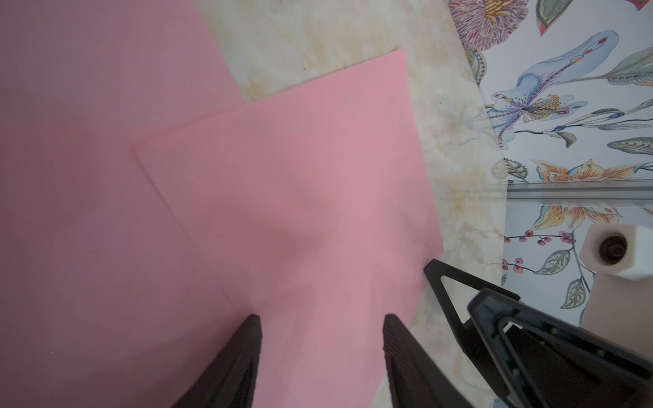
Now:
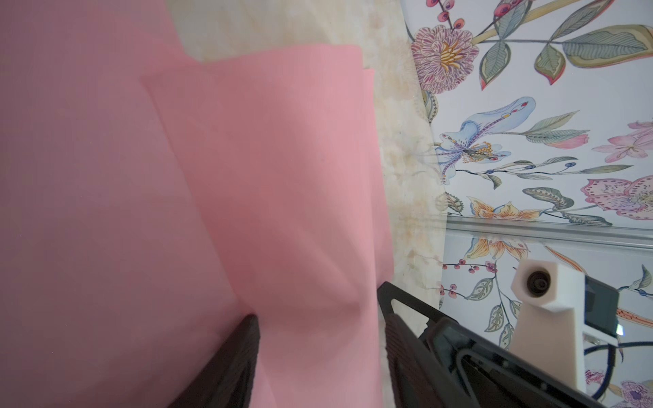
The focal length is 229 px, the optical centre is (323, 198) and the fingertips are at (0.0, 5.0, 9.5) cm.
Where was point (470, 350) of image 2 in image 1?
[514, 318]
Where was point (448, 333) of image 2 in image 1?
[488, 303]
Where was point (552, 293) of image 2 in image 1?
[630, 259]
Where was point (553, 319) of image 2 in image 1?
[633, 288]
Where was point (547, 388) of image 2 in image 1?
[604, 354]
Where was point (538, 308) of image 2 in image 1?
[614, 277]
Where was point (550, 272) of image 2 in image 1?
[627, 236]
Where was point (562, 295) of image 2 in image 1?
[641, 261]
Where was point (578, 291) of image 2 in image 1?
out of view
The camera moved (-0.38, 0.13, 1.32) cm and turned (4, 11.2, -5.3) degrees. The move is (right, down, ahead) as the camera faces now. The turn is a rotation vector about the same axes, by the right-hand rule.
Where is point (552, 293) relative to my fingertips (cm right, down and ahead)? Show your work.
In image 1: (630, 259)
Lens distortion: small
Without the rotation = (630, 259) rotated by (-4, -11.2, 5.3) degrees = (529, 284)
Disparity in x = 529 - 552 = -23 px
Pixels from centre = 529 - 323 = 206 px
Depth = (focal length * move right - pixels from centre * move ahead) / disparity = (229 * (-0.38) - 206 * 1.32) / (-23) = (-87.02 - 271.92) / (-23) = -358.94 / (-23) = 15.6 cm
Right of the camera ~ 15.7 cm
Down from the camera ~ 6.1 cm
From the fingertips = (right, down, depth) - fingertips = (15.7, 6.1, 15.6) - (0.0, 5.0, 9.5) = (15.7, 1.1, 6.1) cm
Between the fingers? no
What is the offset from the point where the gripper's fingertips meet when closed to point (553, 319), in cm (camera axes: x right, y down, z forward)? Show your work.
In image 1: (633, 288)
Lens distortion: small
Without the rotation = (633, 288) rotated by (-4, -11.2, 5.3) degrees = (530, 309)
Disparity in x = 530 - 553 = -23 px
Pixels from centre = 530 - 323 = 207 px
Depth = (focal length * move right - pixels from centre * move ahead) / disparity = (229 * (-0.38) - 207 * 1.32) / (-23) = (-87.02 - 273.24) / (-23) = -360.26 / (-23) = 15.7 cm
Right of the camera ~ 15.9 cm
Down from the camera ~ 7.8 cm
From the fingertips = (right, down, depth) - fingertips = (15.9, 7.8, 15.7) - (0.0, 5.0, 9.5) = (15.9, 2.8, 6.2) cm
Between the fingers? no
